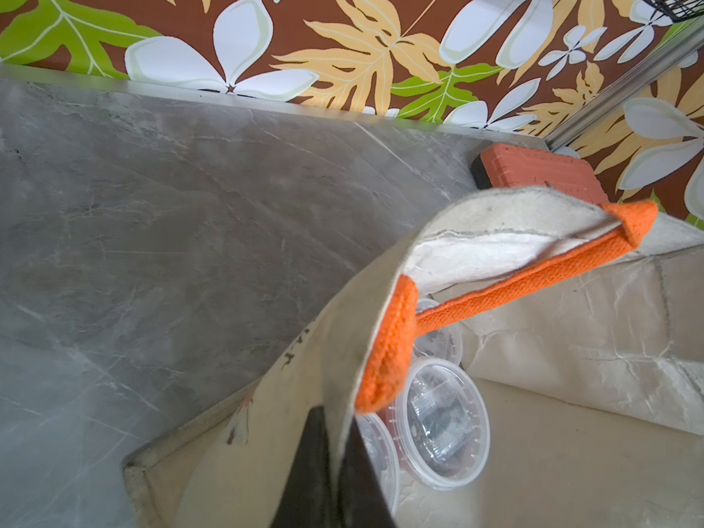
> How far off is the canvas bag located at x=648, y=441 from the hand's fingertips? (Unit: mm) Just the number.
273
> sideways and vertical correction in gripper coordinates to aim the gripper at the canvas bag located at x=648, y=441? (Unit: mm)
222 to the right and 134 down
